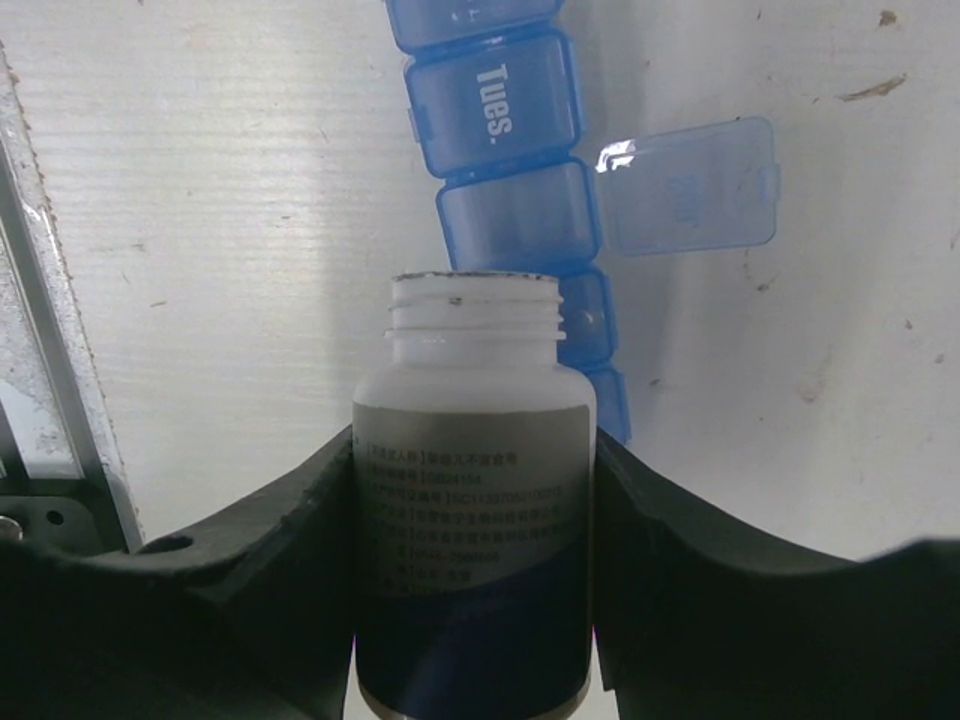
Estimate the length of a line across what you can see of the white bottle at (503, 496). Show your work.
Actual size: about 4.4 cm
Edges: (359, 496), (590, 496)
Size in the image = 590 - 359 = 231 px
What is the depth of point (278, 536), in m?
0.078
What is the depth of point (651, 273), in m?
0.173
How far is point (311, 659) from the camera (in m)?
0.090
